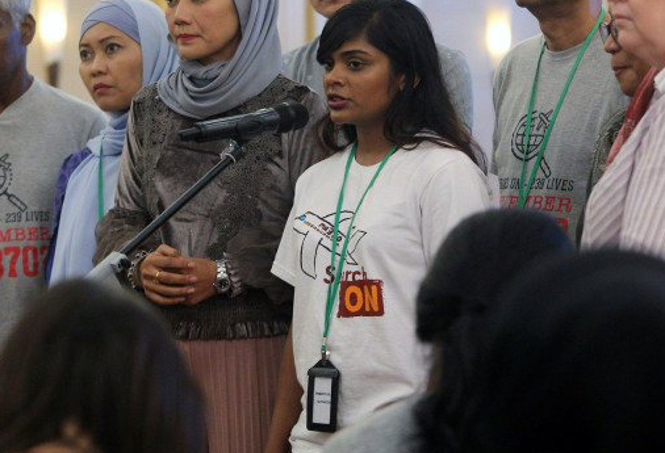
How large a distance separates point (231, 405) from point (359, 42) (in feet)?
2.92

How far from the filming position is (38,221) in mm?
7406

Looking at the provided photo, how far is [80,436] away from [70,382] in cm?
6

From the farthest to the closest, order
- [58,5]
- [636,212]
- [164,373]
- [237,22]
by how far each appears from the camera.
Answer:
[58,5]
[237,22]
[636,212]
[164,373]

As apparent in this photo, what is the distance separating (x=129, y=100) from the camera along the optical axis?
7.39m

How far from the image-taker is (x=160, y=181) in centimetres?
611

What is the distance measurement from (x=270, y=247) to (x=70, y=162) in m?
1.57

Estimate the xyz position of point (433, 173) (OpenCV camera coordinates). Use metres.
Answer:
(0.21, -0.11, 5.36)

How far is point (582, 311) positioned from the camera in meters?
2.27

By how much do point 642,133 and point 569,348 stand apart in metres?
2.38

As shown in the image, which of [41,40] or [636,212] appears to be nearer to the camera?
[636,212]

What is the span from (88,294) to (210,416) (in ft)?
10.1

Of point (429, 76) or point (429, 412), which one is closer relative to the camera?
point (429, 412)

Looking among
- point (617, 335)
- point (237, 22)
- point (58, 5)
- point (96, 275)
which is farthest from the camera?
point (58, 5)

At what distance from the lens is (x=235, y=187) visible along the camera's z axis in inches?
239

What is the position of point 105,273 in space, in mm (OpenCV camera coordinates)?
(-463, 97, 5261)

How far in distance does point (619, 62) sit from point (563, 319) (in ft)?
11.5

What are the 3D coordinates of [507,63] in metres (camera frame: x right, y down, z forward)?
(0.48, -0.44, 6.98)

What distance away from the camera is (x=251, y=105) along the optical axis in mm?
6168

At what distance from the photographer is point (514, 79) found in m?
6.83

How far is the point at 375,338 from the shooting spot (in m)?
5.26

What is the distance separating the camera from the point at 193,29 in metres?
6.30

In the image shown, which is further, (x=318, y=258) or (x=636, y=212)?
(x=318, y=258)
